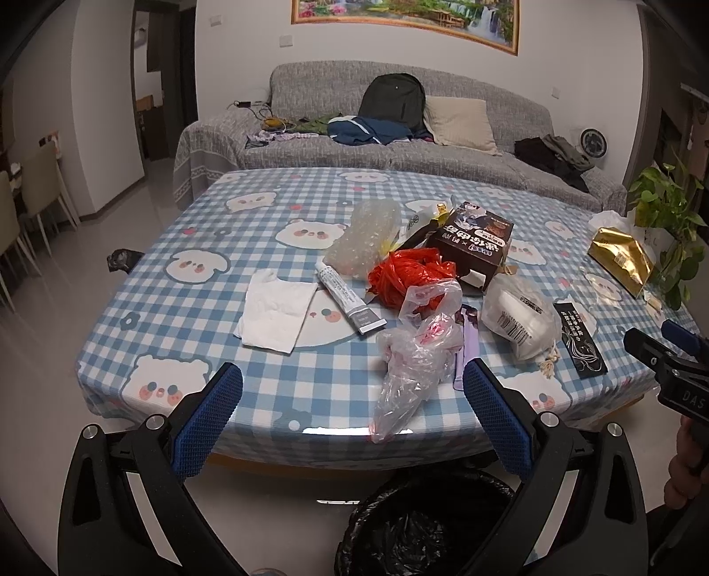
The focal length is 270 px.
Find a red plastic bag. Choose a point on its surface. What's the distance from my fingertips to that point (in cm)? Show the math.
Where the fingertips would meet: pixel (351, 362), depth ≈ 13.1 cm
Red plastic bag: pixel (417, 266), depth ≈ 25.0 cm
Ahead = object depth − fingertip depth = 25.0 − 13.1 = 11.9 cm
Right of the fingertips ≈ 6.1 cm
Down from the fingertips ≈ -5.8 cm
Distance = √(ahead² + right² + down²) = √(11.9² + 6.1² + (-5.8)²) = 14.6 cm
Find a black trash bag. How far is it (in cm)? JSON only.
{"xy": [124, 258], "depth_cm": 63.0}
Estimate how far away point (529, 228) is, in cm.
46.3
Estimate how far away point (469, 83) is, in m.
1.24
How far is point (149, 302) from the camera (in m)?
0.27
